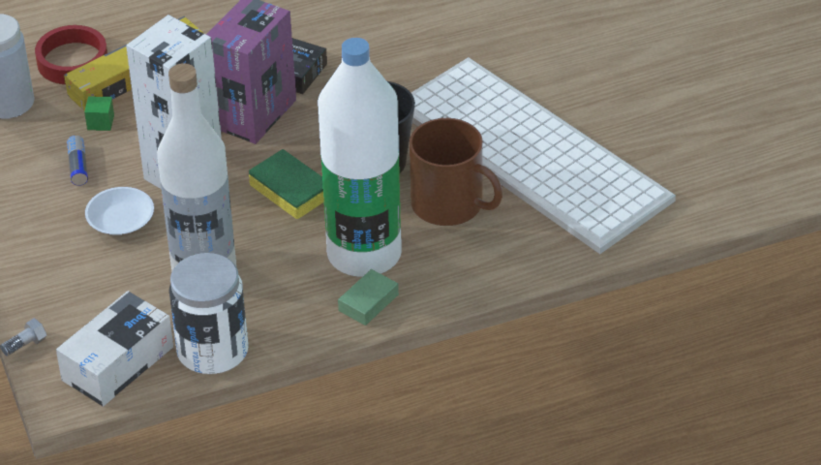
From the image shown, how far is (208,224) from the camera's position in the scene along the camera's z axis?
259.5 centimetres

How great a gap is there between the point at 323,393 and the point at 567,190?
1.02 metres

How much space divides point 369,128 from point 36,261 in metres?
0.46

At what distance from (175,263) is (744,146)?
28.36 inches

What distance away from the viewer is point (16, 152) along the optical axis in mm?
2846

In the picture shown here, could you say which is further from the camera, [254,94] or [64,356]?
[254,94]

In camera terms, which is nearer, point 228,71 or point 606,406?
point 228,71

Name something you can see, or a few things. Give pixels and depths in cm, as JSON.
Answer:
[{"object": "keyboard", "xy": [544, 157], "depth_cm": 279.8}, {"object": "jar", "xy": [208, 313], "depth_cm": 250.1}]

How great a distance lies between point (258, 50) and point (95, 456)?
1.04 meters

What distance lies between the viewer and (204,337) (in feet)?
8.29

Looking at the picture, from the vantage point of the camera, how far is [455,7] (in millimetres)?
3038

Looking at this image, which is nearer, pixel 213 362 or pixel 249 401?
pixel 213 362

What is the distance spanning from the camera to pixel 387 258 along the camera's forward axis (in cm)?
267.4

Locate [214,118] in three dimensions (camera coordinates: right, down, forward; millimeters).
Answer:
(-234, -136, 2746)

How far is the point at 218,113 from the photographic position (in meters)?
2.75

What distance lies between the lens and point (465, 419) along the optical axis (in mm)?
3622

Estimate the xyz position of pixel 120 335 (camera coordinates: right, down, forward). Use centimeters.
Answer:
(-32.1, 11.4, 254.7)

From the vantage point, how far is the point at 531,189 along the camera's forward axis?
275.9 cm
